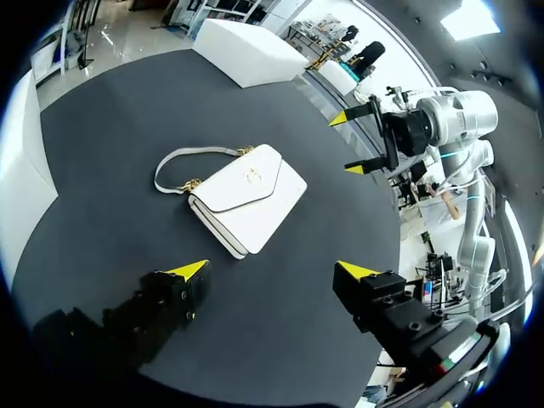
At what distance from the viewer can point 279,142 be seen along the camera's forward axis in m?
0.483

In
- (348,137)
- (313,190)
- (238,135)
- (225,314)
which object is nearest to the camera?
(225,314)

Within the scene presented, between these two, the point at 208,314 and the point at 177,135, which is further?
the point at 177,135

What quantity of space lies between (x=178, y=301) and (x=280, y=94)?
2.369 ft

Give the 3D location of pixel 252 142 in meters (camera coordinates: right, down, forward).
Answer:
(-0.046, -0.149, 0.426)

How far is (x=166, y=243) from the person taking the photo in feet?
0.790

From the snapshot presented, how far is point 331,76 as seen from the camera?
48.47 inches

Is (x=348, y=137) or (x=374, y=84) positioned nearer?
(x=348, y=137)

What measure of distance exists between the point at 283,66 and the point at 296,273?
66.1 centimetres

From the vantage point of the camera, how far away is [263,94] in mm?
549

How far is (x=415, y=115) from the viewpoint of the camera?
19.5 centimetres

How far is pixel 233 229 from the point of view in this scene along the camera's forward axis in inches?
9.93

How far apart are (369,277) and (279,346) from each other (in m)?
0.307

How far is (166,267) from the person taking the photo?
8.95 inches

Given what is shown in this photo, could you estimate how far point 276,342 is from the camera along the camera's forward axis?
269 millimetres

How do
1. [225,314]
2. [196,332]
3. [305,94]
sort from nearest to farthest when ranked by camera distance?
[196,332] → [225,314] → [305,94]

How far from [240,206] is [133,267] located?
19.7 cm

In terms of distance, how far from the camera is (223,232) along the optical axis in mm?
261

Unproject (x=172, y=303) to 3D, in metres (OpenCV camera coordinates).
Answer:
(-0.042, 0.043, 0.059)

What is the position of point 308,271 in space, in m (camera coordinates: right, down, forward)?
(0.083, 0.153, 0.375)

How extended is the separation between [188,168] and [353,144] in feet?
2.692

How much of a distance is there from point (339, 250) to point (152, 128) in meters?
0.542

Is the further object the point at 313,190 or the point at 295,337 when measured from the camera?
the point at 313,190
